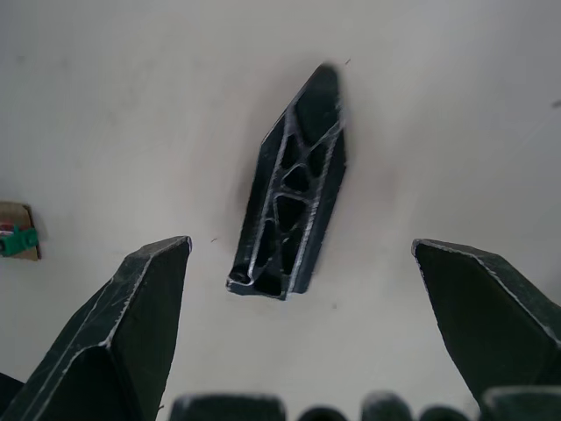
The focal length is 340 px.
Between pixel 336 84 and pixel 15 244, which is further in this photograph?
pixel 15 244

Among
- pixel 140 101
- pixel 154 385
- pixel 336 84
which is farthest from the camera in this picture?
pixel 140 101

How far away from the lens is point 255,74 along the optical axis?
0.357 ft

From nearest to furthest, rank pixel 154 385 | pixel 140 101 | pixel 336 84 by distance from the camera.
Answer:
pixel 154 385 → pixel 336 84 → pixel 140 101

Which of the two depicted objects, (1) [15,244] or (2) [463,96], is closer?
(2) [463,96]

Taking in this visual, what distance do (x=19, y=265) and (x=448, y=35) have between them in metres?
0.196

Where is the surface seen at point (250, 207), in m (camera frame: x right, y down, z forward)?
(-0.010, 0.000, 0.111)

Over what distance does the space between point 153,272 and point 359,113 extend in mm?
73

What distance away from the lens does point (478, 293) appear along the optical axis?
0.074 meters

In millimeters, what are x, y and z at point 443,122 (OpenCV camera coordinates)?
(47, -24, 99)

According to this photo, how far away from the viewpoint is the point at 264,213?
106mm

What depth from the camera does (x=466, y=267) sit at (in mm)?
77

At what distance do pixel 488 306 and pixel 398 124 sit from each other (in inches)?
2.19

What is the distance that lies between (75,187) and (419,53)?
5.27 inches

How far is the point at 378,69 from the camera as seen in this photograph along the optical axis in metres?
0.099

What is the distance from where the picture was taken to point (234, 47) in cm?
10.8

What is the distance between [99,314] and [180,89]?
0.080 metres

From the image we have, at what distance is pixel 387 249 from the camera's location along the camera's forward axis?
0.113 metres

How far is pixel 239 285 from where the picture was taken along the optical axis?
11.4cm

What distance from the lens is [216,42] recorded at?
0.357 feet

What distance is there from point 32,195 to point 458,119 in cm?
16.5

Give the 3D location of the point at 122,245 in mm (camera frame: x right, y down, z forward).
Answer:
(-65, 16, 140)
